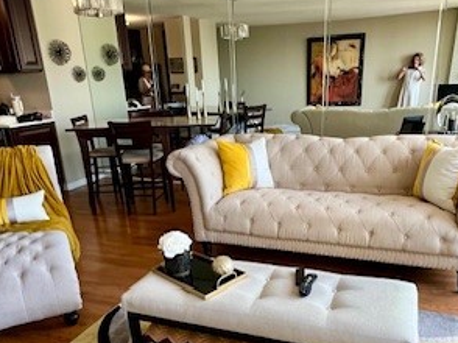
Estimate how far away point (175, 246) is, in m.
1.743
